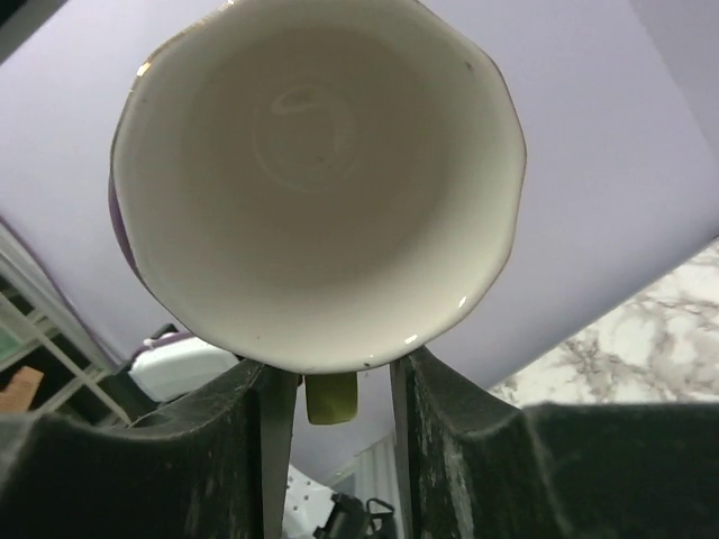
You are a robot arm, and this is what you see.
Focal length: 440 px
Prompt: What distance is the surface at [55, 357] from the camera at, in cm? A rough figure will do. Just the number.
Response: 230

Prompt: What distance is the surface at [351, 339] from the camera at, in cm? A rough figure will do. Just the number.
Response: 10

Prompt: What distance is the surface at [506, 164] from the camera at, in cm? A rough figure will do. Just the number.
Response: 10

